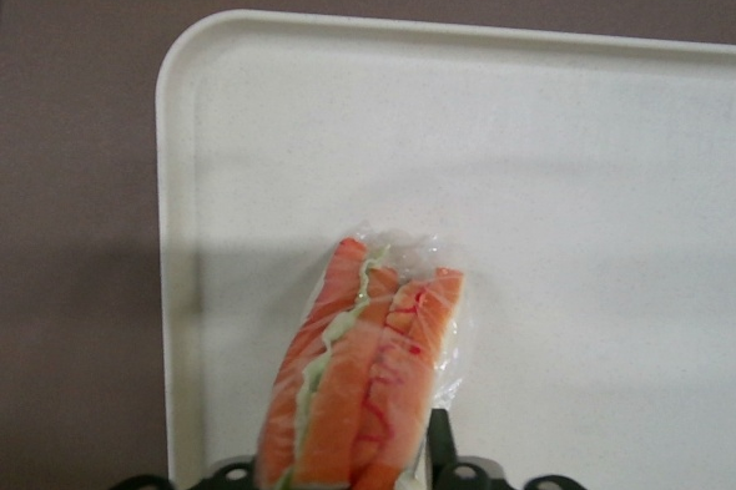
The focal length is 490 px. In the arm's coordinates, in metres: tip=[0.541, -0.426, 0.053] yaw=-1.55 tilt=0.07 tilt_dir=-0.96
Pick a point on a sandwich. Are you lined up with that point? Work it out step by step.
Sandwich: pixel (368, 374)
Spot straight below the gripper: (366, 434)
Offset right in the picture ≈ 0.002 m
Offset up in the picture ≈ 0.029 m
Picture right, in the arm's axes = (cos(yaw), sin(yaw)) = (cos(-1.55), sin(-1.55)) = (0.021, -1.000)
Picture up, in the arm's axes = (-sin(yaw), cos(yaw)) = (1.000, 0.021)
Move = offset right * picture right + offset up * picture up = 0.002 * (0.021, -1.000) + 0.029 * (1.000, 0.021) = (0.029, -0.001) m
Goal = tip + move = (0.541, -0.426) + (0.029, -0.001) = (0.570, -0.427) m
Length of the move = sqrt(0.029^2 + (-0.001)^2) = 0.029 m
Lined up (within 0.02 m)? 0.029 >= 0.02, so no
